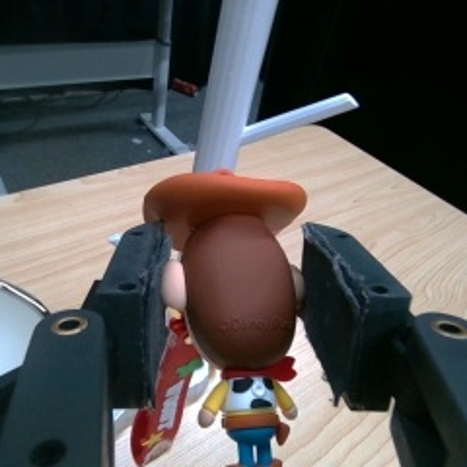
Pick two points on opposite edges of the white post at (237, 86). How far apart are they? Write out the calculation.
Actual size ≈ 1.8 cm
Endpoints: (209, 79), (253, 90)
Apparent size = √((253 − 209)² + (90 − 79)²) = 45 px
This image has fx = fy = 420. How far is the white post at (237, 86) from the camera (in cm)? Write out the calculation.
Distance from the camera = focal length × actual size ÷ apparent size = 420 × 1.8 ÷ 45 = 16.8 cm
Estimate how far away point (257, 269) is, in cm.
9.1
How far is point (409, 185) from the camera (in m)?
0.56
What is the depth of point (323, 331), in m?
0.09
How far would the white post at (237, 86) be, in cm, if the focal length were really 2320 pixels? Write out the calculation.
Distance from the camera = focal length × actual size ÷ apparent size = 2320 × 1.8 ÷ 45 = 92.8 cm
